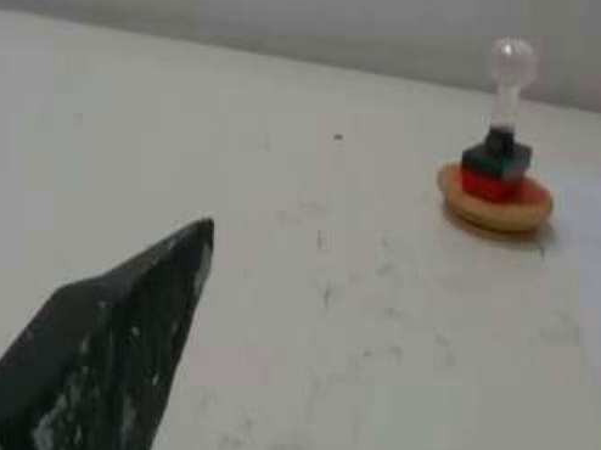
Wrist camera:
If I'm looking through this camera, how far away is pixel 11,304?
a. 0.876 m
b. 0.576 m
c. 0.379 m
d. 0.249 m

d

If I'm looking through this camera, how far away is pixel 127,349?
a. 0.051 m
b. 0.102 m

b

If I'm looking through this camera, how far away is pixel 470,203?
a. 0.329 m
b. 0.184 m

a

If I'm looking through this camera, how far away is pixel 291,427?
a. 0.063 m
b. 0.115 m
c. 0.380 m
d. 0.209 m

d

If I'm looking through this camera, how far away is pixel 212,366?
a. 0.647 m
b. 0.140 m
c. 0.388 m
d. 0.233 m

d

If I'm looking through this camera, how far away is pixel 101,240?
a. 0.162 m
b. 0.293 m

b

